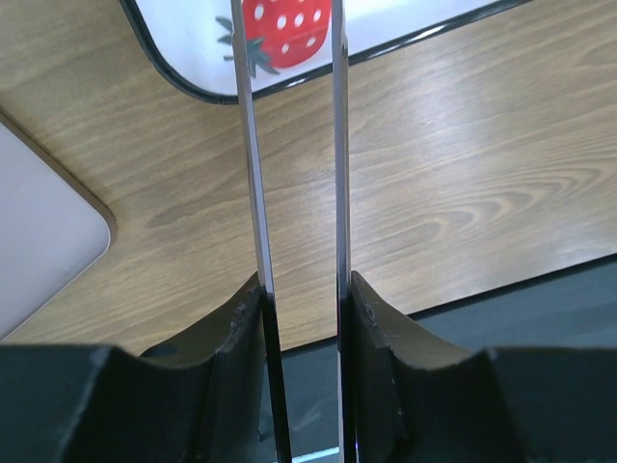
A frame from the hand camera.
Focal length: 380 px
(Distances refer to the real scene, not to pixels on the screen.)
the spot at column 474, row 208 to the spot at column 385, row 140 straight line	3.2 in.
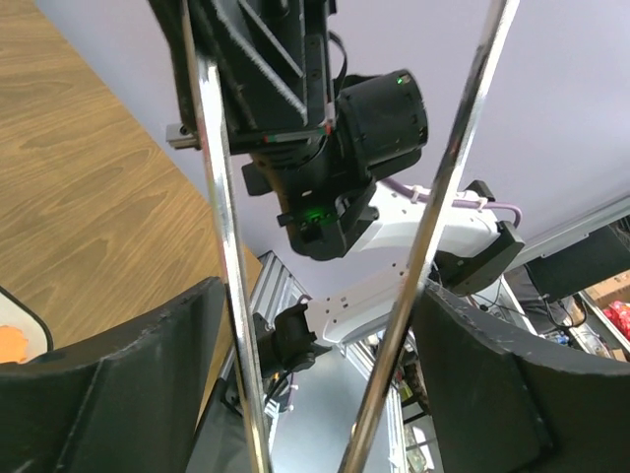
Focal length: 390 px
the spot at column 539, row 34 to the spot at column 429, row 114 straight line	8.3 in.
